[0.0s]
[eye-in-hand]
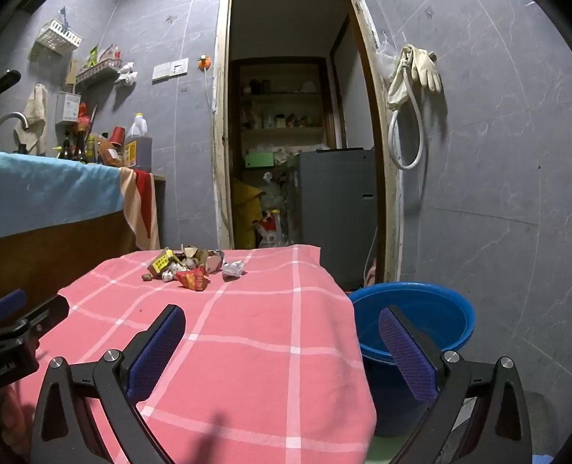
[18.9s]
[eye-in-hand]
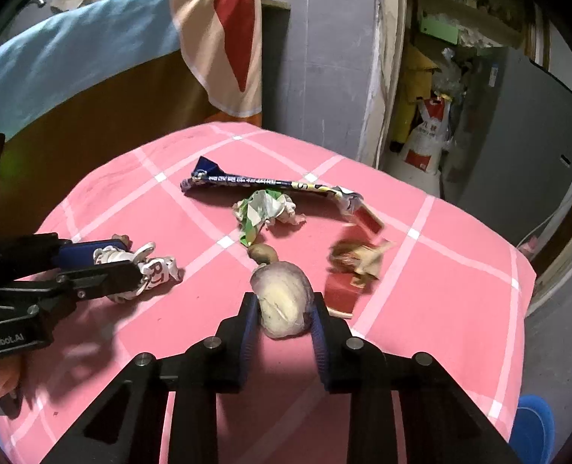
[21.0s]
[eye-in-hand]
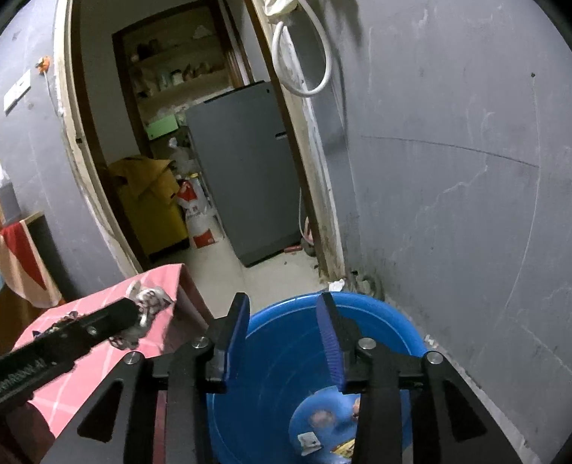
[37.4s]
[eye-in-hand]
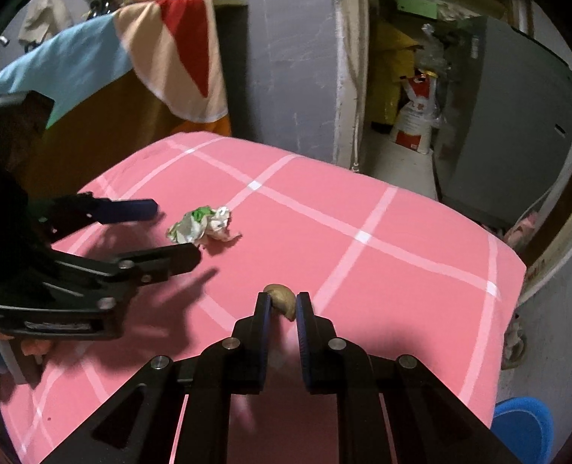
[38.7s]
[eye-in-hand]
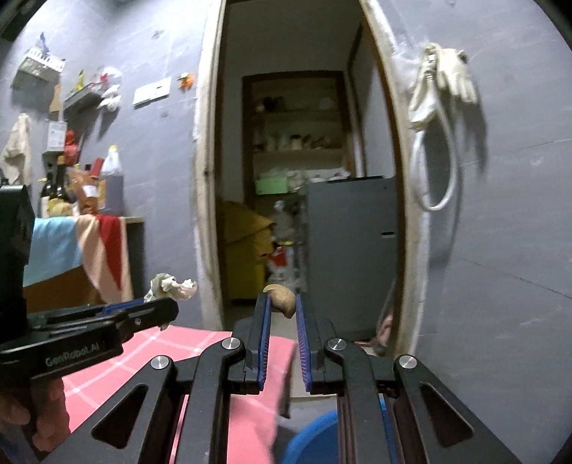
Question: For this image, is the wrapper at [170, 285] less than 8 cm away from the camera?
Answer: no

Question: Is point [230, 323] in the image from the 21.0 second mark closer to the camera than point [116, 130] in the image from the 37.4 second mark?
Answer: yes

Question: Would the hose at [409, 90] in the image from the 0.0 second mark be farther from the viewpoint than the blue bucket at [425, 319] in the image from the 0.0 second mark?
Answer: yes

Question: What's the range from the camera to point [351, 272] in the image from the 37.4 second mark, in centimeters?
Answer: 14.6

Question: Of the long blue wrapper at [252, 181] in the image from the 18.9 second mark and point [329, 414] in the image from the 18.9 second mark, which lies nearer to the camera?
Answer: point [329, 414] in the image from the 18.9 second mark

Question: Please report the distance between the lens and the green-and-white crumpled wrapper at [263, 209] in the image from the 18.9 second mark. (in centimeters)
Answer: 14.9

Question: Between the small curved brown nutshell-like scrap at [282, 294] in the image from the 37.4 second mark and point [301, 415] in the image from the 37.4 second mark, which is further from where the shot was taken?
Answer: small curved brown nutshell-like scrap at [282, 294] in the image from the 37.4 second mark

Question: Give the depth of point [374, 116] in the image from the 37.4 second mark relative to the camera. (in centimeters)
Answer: 123.3

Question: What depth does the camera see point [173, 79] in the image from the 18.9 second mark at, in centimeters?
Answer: 26.6

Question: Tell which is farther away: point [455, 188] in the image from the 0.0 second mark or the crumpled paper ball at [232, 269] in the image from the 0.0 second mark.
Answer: point [455, 188] in the image from the 0.0 second mark

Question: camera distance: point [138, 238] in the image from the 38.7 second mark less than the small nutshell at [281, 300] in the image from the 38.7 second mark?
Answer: no

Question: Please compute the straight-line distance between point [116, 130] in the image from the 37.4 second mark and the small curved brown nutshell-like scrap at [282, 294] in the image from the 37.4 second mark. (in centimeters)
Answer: 34.8

